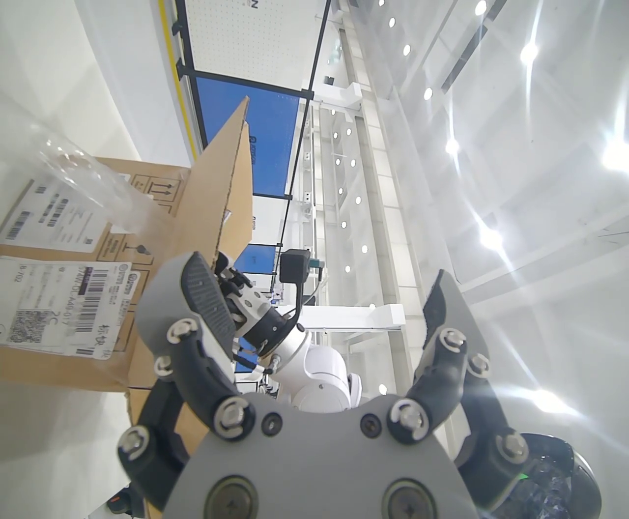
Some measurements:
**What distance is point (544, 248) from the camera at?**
~330 centimetres

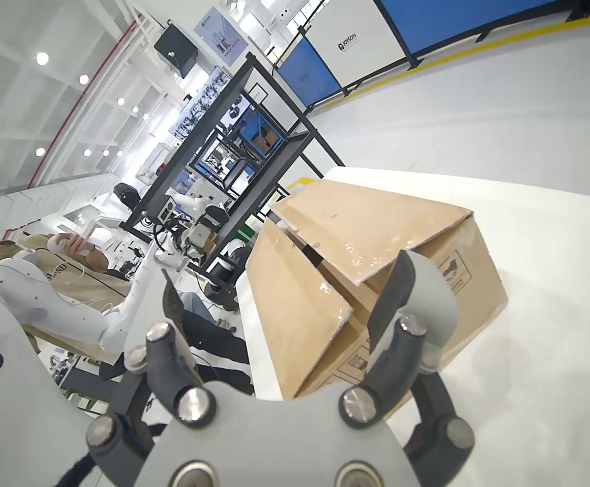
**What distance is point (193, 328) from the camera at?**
~117 centimetres

